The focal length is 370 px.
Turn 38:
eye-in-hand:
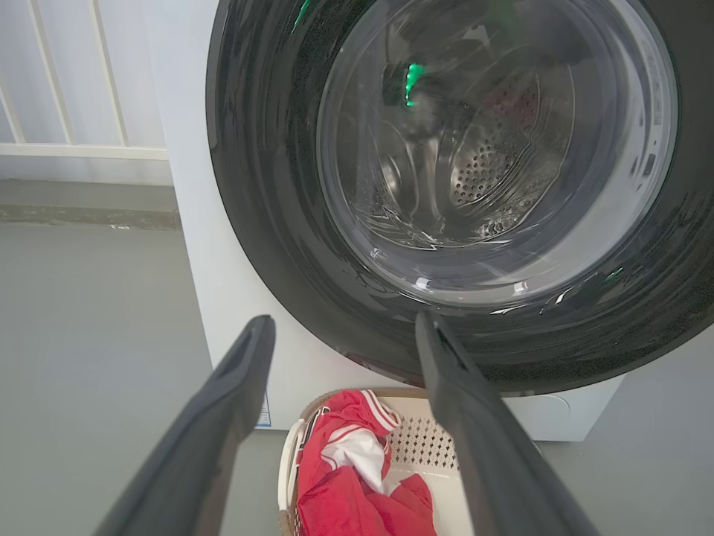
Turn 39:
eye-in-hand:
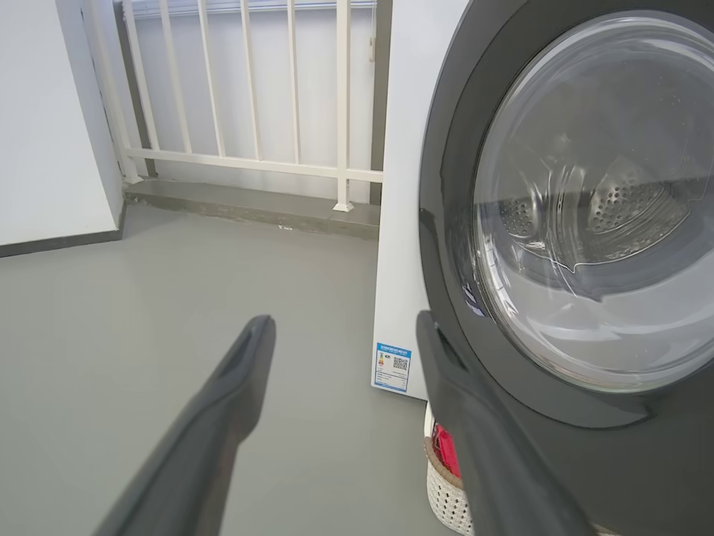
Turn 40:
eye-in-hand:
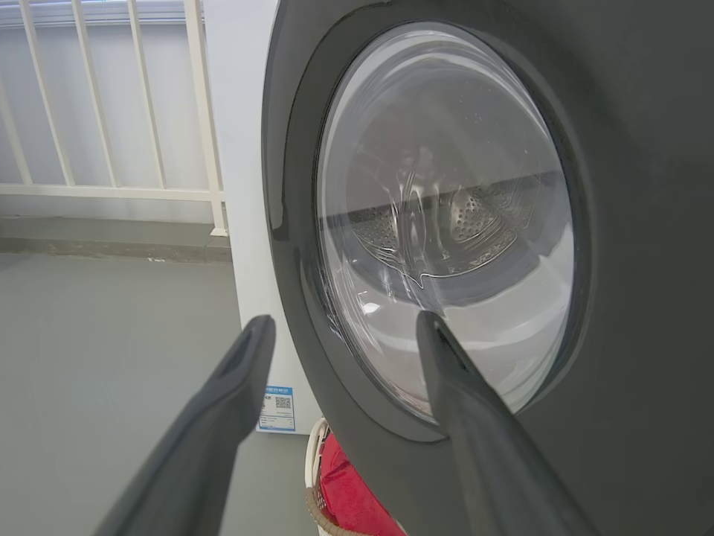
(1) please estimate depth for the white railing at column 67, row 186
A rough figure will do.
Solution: around 1255 mm
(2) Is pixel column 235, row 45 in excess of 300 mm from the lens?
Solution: yes
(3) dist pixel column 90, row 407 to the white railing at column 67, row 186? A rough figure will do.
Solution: around 919 mm
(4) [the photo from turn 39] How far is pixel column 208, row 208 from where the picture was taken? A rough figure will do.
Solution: around 1495 mm
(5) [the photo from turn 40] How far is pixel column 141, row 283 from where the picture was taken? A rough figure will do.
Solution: around 1142 mm
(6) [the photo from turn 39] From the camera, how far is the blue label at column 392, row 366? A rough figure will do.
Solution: around 672 mm
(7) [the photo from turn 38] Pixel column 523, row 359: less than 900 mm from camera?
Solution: yes
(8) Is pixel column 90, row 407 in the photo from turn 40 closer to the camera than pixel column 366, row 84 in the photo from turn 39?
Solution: yes
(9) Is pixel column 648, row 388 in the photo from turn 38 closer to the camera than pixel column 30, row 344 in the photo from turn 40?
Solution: yes
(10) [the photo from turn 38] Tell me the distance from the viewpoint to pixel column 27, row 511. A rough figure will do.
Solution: around 465 mm
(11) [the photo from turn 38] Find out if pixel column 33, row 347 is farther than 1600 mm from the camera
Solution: no
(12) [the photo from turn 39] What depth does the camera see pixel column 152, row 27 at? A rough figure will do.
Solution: around 1329 mm
